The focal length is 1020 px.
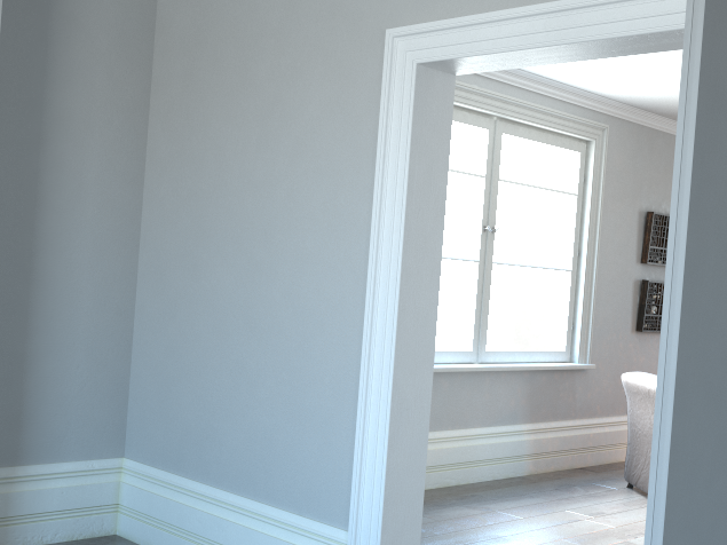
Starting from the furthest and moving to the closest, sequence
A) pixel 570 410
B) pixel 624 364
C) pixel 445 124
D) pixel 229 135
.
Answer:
pixel 624 364
pixel 570 410
pixel 229 135
pixel 445 124

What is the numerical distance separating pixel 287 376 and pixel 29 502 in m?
1.36

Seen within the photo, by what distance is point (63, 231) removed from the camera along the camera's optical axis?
14.7ft

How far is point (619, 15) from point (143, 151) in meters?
2.47

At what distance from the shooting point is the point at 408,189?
3.64 meters

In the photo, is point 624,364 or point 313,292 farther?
point 624,364

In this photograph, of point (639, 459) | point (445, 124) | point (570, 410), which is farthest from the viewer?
point (570, 410)

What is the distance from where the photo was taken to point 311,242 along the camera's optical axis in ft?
13.0

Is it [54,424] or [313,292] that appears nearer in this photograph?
[313,292]

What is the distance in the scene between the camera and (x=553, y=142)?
7.34 meters

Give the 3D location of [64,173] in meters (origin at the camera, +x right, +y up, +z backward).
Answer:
(-1.34, 0.44, -4.47)

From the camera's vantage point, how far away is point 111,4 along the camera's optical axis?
4.60 metres

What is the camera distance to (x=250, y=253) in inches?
166

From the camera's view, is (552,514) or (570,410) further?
(570,410)

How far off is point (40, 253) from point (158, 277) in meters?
0.55

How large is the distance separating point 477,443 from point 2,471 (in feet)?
11.1

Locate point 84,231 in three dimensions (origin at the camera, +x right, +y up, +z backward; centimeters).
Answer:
(-127, 19, -456)

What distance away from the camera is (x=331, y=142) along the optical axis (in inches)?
155

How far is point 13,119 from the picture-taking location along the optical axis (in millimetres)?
4275

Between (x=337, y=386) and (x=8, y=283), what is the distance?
1.55 metres

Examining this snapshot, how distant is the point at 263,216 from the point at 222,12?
0.97m

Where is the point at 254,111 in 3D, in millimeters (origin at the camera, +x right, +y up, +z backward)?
(-458, 675, -4250)

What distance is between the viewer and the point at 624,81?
22.9ft
